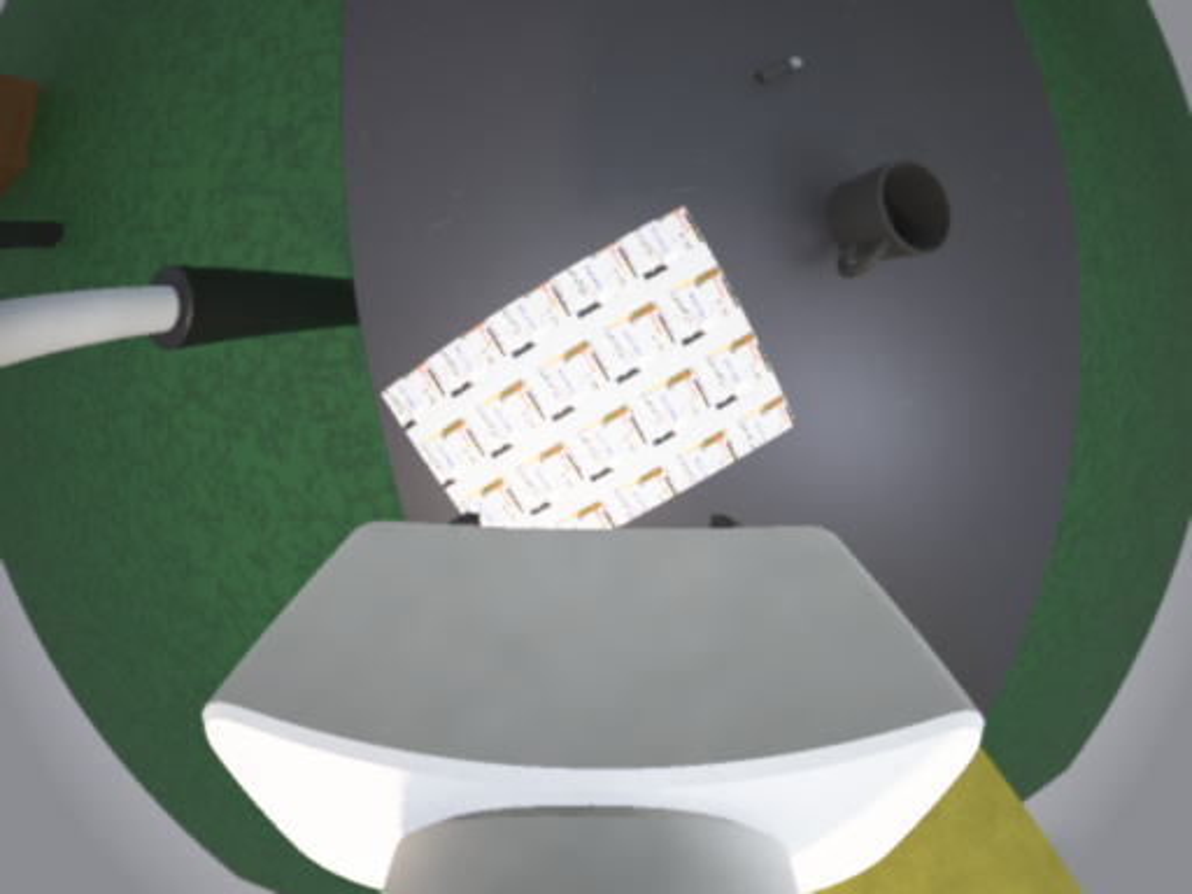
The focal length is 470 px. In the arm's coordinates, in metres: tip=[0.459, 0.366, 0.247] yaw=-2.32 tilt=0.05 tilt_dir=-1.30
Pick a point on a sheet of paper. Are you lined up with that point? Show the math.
Sheet of paper: at (597, 389)
Going straight down, the gripper lands at: (589, 399)
Offset right in the image: about 0.007 m
Offset up in the image: about 0.008 m
Image right, in the arm's axes = (cos(yaw), sin(yaw)) = (cos(-2.32), sin(-2.32)) = (-0.681, -0.732)
Image up, in the arm's axes = (-sin(yaw), cos(yaw)) = (0.732, -0.681)
Move = offset right * image right + offset up * image up = 0.007 * (-0.681, -0.732) + 0.008 * (0.732, -0.681) = (0.001, -0.011) m
Goal = tip + move = (0.459, 0.366) + (0.001, -0.011) = (0.460, 0.355) m
Length of the move = sqrt(0.001^2 + (-0.011)^2) = 0.011 m
Lined up (within 0.02 m)? 0.011 < 0.02, so yes
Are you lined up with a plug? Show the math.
Plug: at (776, 71)
Going straight down, the gripper lands at: (589, 399)
Offset right in the image: about 0.158 m
Offset up in the image: about 0.300 m
Image right, in the arm's axes = (cos(yaw), sin(yaw)) = (cos(-2.32), sin(-2.32)) = (-0.681, -0.732)
Image up, in the arm's axes = (-sin(yaw), cos(yaw)) = (0.732, -0.681)
Move = offset right * image right + offset up * image up = 0.158 * (-0.681, -0.732) + 0.300 * (0.732, -0.681) = (0.112, -0.320) m
Goal = tip + move = (0.459, 0.366) + (0.112, -0.320) = (0.571, 0.046) m
Length of the move = sqrt(0.112^2 + (-0.320)^2) = 0.339 m
Lined up (within 0.02 m)? 0.339 >= 0.02, so no
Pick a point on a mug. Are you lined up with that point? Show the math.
Mug: at (906, 210)
Going straight down, the gripper lands at: (589, 399)
Offset right in the image: about 0.275 m
Offset up in the image: about 0.183 m
Image right, in the arm's axes = (cos(yaw), sin(yaw)) = (cos(-2.32), sin(-2.32)) = (-0.681, -0.732)
Image up, in the arm's axes = (-sin(yaw), cos(yaw)) = (0.732, -0.681)
Move = offset right * image right + offset up * image up = 0.275 * (-0.681, -0.732) + 0.183 * (0.732, -0.681) = (-0.053, -0.326) m
Goal = tip + move = (0.459, 0.366) + (-0.053, -0.326) = (0.406, 0.040) m
Length of the move = sqrt((-0.053)^2 + (-0.326)^2) = 0.330 m
Lined up (within 0.02 m)? 0.330 >= 0.02, so no
